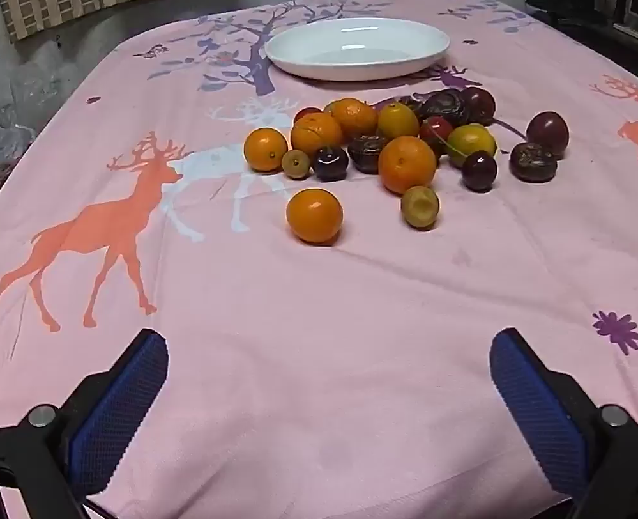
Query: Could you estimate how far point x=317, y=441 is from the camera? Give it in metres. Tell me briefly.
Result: I'd say 0.160 m.
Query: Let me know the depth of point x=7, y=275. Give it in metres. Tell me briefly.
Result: Roughly 0.266 m from the viewpoint.
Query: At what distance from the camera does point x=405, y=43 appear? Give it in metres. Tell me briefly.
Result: Roughly 0.519 m from the viewpoint.
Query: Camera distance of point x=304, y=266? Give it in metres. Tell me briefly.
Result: It's roughly 0.249 m from the lens.
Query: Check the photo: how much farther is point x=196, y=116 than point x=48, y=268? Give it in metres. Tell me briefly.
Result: It's 0.149 m deeper.
